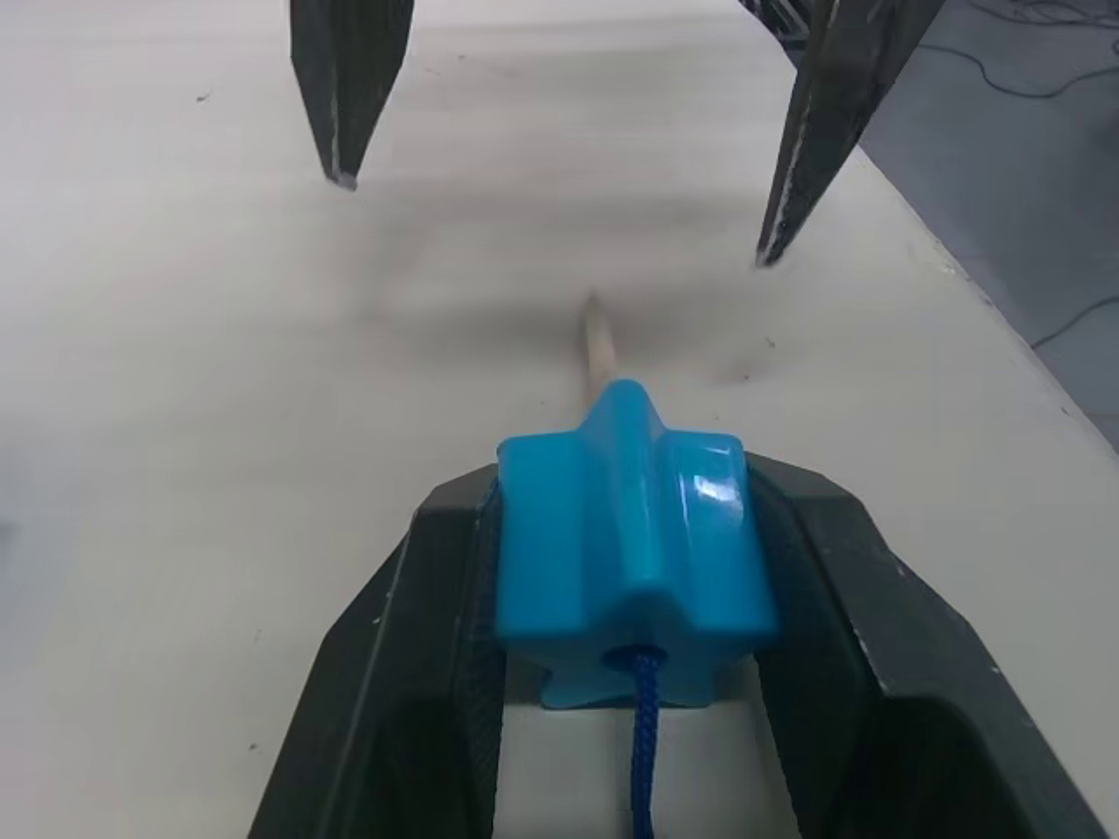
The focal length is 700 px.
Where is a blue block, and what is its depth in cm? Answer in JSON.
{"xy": [632, 549], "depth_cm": 7.0}
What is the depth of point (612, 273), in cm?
15.1
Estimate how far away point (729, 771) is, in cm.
8.4
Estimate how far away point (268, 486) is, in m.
0.112
